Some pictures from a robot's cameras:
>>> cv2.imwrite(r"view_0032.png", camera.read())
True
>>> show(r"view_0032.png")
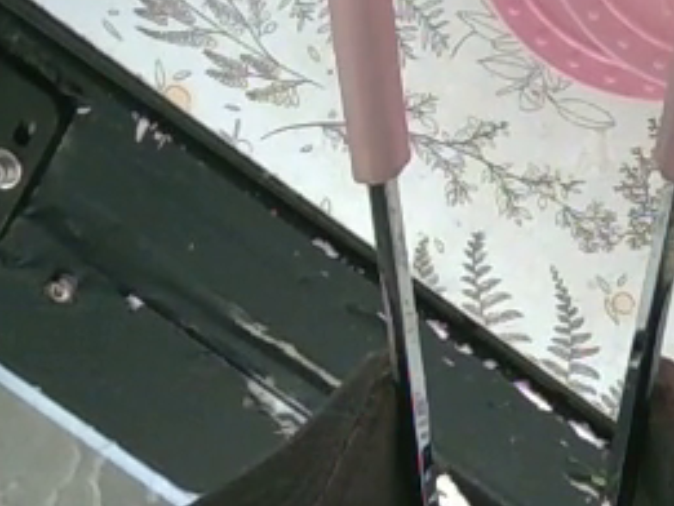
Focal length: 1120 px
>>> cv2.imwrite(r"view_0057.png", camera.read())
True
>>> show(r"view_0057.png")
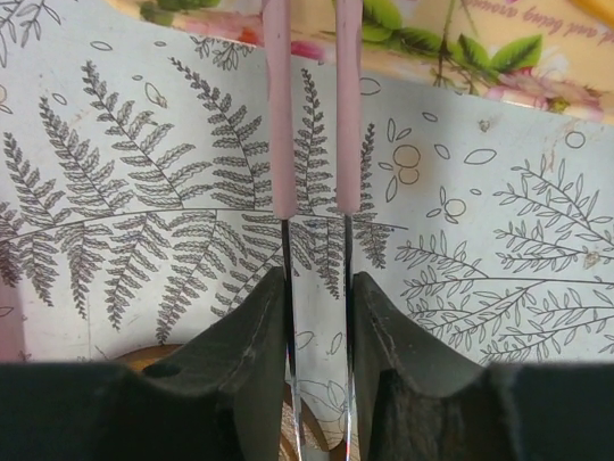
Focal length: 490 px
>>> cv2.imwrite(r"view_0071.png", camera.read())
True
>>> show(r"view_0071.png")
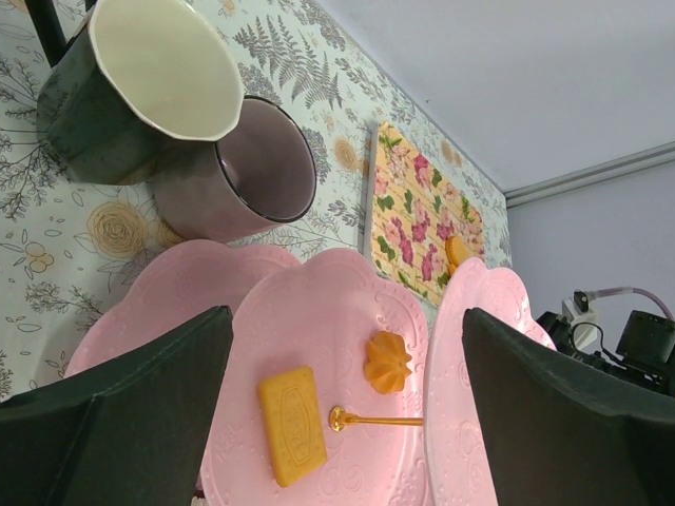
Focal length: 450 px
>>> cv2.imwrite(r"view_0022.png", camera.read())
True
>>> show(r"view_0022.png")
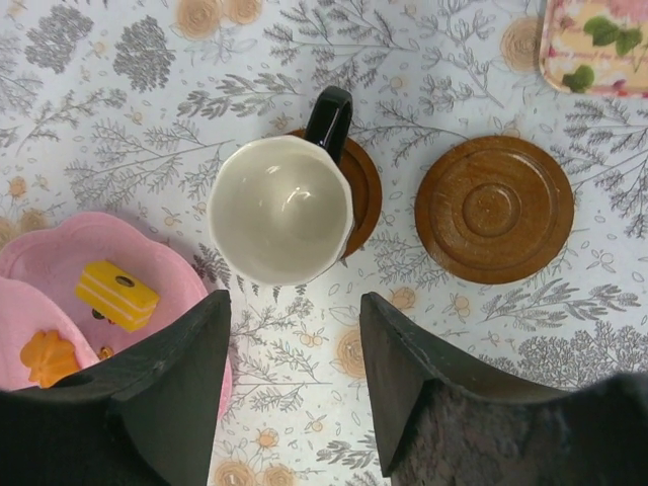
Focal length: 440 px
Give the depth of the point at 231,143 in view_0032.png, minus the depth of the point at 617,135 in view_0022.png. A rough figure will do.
9 cm

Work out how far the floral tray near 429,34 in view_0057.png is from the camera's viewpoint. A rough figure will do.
roughly 15 cm

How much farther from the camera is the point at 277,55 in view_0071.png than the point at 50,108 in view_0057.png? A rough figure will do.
31 cm

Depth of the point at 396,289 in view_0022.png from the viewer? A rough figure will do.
roughly 35 cm

